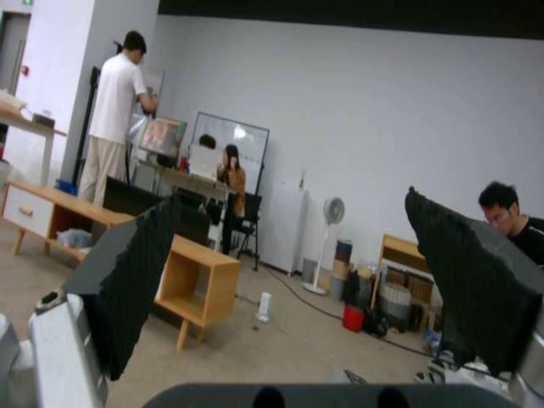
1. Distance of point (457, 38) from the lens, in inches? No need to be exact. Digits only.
157
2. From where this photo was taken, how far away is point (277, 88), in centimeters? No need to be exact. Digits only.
479
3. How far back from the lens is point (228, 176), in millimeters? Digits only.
3092
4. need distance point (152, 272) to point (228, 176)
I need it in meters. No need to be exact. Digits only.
3.04
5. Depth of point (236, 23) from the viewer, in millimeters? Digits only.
5213
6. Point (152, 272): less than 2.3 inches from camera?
No
